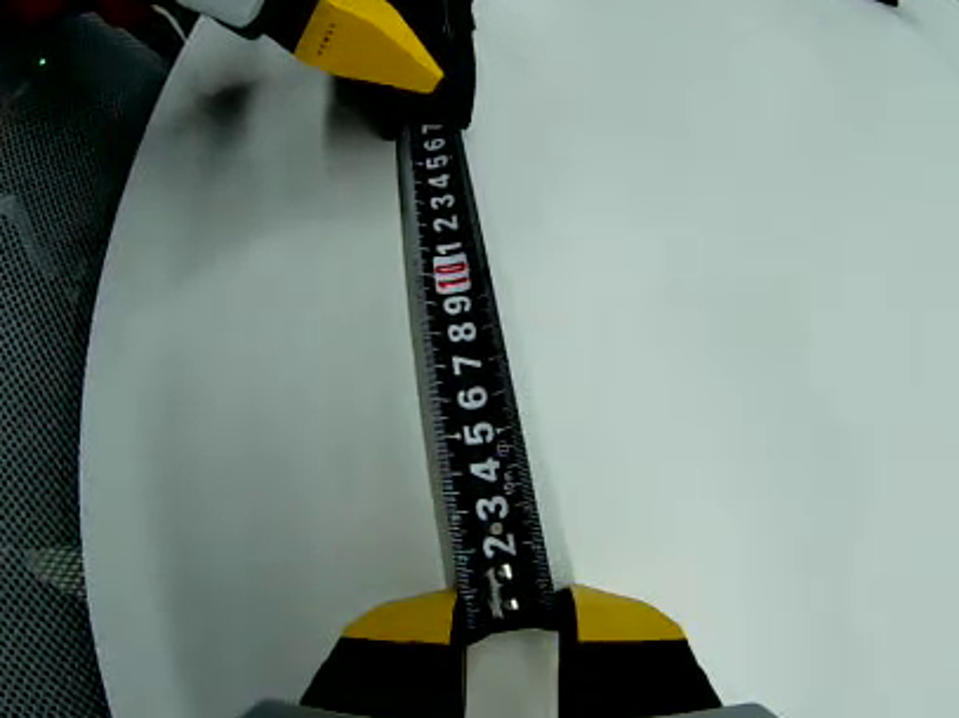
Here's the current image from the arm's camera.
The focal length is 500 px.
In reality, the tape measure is 2 centimeters wide.
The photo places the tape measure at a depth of 12 centimeters.
